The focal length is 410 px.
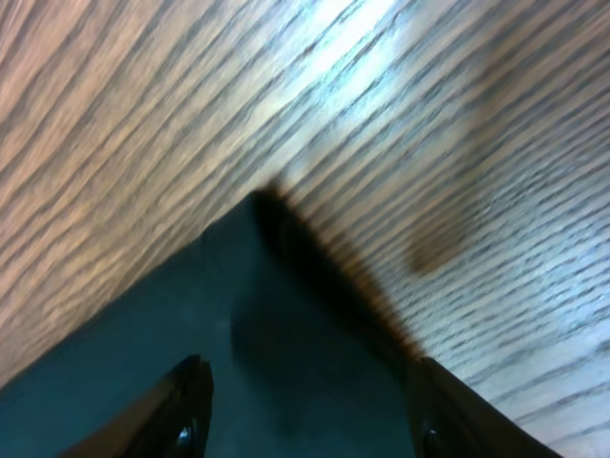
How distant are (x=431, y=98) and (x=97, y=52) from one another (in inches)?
3.62

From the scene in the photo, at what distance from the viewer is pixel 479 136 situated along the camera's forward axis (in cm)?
9.6

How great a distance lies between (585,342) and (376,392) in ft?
0.188

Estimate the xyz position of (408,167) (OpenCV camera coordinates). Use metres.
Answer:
(0.026, -0.015, 0.103)

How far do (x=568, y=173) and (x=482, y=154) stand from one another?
1.9 centimetres

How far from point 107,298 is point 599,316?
0.156 m

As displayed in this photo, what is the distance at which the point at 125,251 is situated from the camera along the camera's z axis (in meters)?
0.140

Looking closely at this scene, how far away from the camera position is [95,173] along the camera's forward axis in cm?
13.1

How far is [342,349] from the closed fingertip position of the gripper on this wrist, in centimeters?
2.6

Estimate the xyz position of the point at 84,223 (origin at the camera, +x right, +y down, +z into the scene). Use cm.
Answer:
(-7.5, -0.2, 14.1)

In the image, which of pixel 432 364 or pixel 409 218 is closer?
pixel 432 364

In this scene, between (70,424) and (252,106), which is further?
(70,424)

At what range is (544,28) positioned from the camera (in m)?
0.084

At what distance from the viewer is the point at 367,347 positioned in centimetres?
11.7

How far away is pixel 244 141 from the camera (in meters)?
0.113

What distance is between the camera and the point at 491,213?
0.102 m

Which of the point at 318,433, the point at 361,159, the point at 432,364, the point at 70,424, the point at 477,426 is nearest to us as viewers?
the point at 477,426

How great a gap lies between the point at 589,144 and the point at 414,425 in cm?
7.3

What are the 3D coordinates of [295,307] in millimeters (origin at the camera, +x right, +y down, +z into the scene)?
(-3, 22, 117)

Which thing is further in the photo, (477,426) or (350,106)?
(350,106)

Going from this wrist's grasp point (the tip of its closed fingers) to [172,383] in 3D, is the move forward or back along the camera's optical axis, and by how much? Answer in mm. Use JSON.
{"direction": "back", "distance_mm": 18}

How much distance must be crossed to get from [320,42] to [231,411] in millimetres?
117

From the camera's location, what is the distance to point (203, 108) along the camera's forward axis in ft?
0.369

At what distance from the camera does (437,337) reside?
119 millimetres

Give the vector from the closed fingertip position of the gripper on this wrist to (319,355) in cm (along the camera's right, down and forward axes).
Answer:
(0.4, 0.3, 2.6)

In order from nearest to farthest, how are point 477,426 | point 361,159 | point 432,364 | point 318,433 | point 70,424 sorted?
point 477,426, point 432,364, point 361,159, point 318,433, point 70,424

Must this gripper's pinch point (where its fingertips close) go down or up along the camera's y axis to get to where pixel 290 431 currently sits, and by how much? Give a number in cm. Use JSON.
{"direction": "down", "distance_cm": 3.3}
